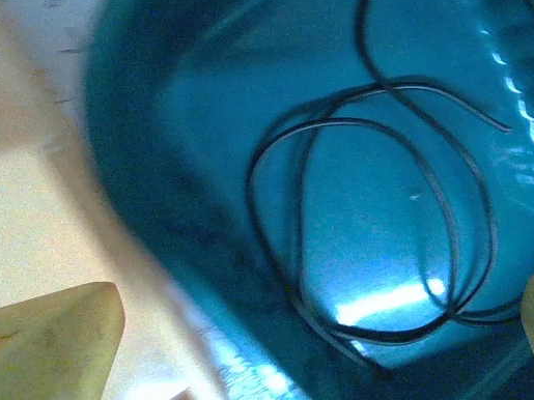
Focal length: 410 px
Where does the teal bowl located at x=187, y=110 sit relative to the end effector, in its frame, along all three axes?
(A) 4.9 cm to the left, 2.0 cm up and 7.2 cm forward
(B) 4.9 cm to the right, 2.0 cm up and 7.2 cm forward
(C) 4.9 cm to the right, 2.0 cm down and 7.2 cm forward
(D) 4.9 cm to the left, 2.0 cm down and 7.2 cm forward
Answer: (A)
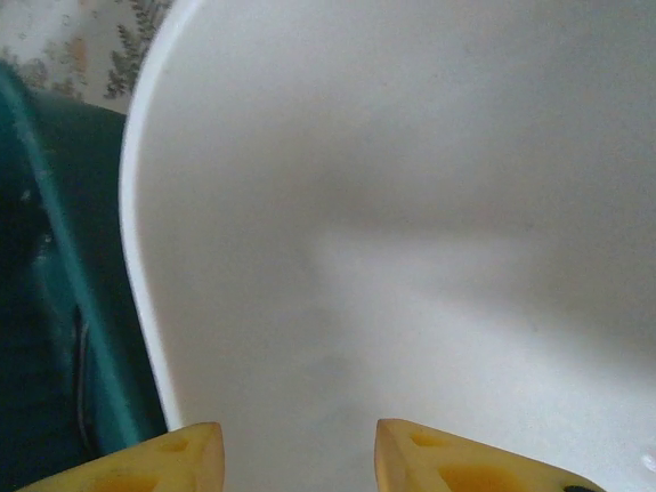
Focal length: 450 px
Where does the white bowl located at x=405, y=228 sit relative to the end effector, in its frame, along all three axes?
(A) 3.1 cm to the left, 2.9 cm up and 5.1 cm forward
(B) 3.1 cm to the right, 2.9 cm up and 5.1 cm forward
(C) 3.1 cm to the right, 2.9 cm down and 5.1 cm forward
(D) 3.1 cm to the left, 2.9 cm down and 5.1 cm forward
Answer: (B)
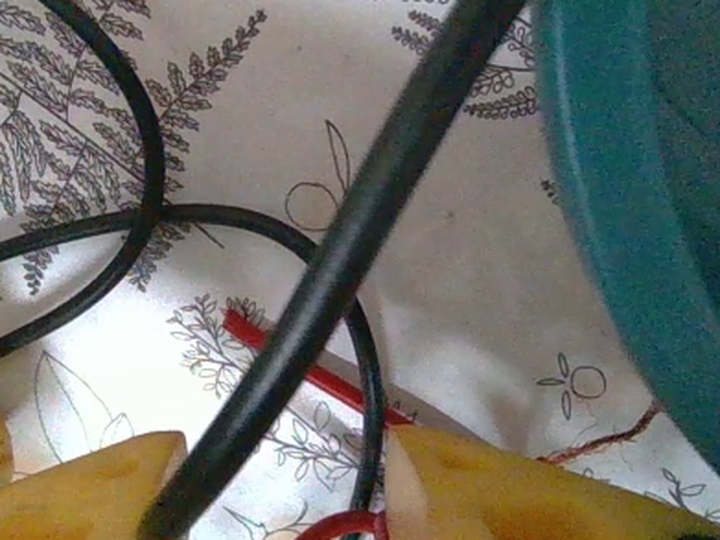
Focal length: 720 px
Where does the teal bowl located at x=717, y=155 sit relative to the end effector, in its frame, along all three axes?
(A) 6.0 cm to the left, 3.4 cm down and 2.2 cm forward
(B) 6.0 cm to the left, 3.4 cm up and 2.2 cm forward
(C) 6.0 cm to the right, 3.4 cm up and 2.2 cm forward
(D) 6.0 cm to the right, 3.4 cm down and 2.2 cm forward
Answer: (C)
